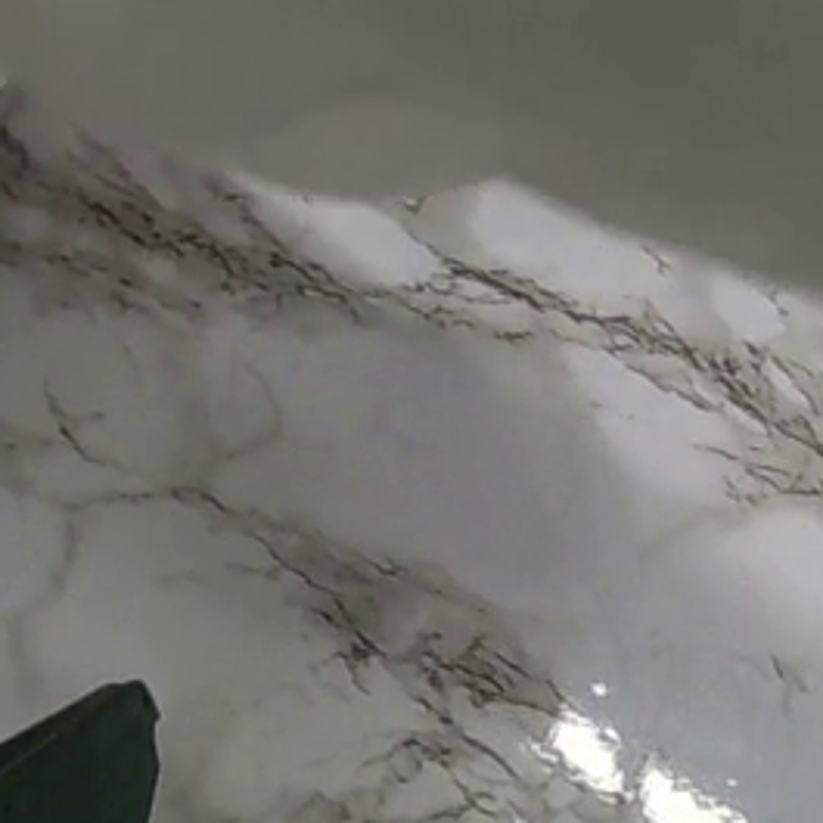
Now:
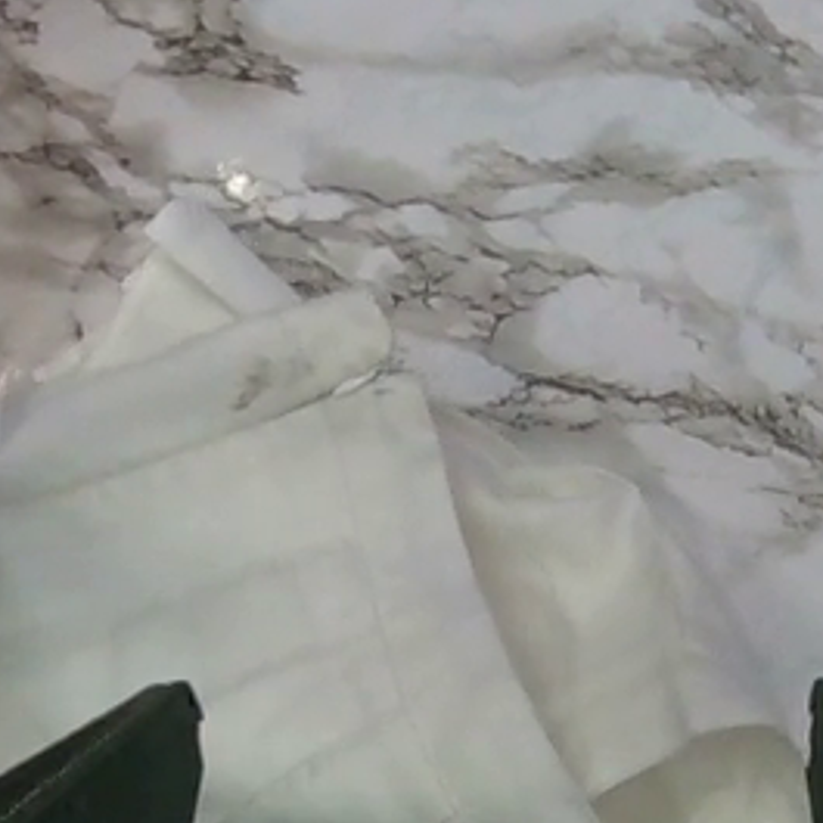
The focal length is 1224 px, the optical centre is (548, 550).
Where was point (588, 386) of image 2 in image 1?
[524, 290]
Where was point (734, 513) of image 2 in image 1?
[671, 472]
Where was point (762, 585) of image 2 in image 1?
[690, 560]
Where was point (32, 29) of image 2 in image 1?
out of view
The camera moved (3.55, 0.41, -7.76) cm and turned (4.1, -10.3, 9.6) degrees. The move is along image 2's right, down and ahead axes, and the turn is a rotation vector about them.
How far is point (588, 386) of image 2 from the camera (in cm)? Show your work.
In image 1: (524, 290)
Lens distortion: small
Corrected for the turn = (524, 290) rotated by (-4.1, 10.3, -9.6) degrees = (708, 367)
Shift in x = 708 - 588 = 120 px
Pixels from centre = 708 - 548 = 160 px
Depth = (focal length * move right - pixels from centre * move ahead) / shift = (1224 * 3.55 - 160 * (-7.76)) / 120 = (4345.2 - (-1241.6)) / 120 = 5586.8 / 120 = 46.6 cm
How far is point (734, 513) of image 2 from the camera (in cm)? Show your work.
In image 1: (671, 472)
Lens distortion: small
Corrected for the turn = (671, 472) rotated by (-4.1, 10.3, -9.6) degrees = (890, 519)
Shift in x = 890 - 734 = 156 px
Pixels from centre = 890 - 548 = 342 px
Depth = (focal length * move right - pixels from centre * move ahead) / shift = (1224 * 3.55 - 342 * (-7.76)) / 156 = (4345.2 - (-2653.92)) / 156 = 6999.12 / 156 = 44.9 cm
